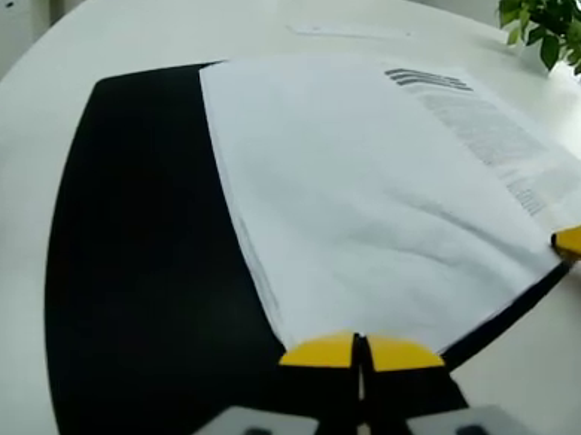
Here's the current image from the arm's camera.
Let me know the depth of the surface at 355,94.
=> The depth is 26.3cm.
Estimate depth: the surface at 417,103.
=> The depth is 26.3cm.
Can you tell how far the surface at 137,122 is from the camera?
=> The camera is 21.3cm from the surface at 137,122.
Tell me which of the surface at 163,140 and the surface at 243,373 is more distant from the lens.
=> The surface at 163,140.
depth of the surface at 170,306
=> The depth is 12.9cm.
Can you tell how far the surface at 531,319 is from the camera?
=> Estimated at 13.3cm.
